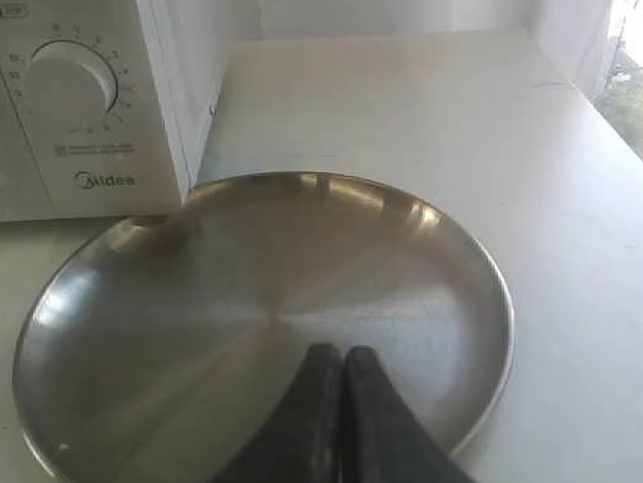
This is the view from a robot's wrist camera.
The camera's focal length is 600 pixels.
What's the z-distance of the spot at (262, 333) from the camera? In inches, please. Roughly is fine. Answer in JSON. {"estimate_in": 14}
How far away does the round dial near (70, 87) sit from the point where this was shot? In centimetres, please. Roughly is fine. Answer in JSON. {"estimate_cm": 34}
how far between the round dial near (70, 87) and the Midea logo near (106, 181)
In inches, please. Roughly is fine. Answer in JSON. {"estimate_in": 3}
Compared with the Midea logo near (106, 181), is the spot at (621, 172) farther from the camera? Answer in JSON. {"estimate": true}
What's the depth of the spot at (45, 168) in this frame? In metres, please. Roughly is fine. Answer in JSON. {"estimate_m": 0.38}
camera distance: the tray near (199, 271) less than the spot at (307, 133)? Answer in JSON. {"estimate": true}
